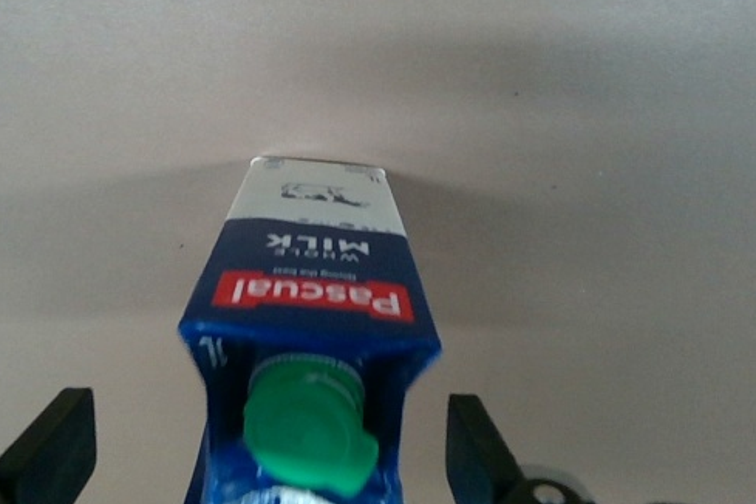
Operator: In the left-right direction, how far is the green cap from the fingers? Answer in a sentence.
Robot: The left/right displacement of the green cap relative to the tool tip is 1.0 cm right.
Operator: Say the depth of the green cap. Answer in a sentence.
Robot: Relative to the camera, the green cap sits at a depth of 15.0 cm.
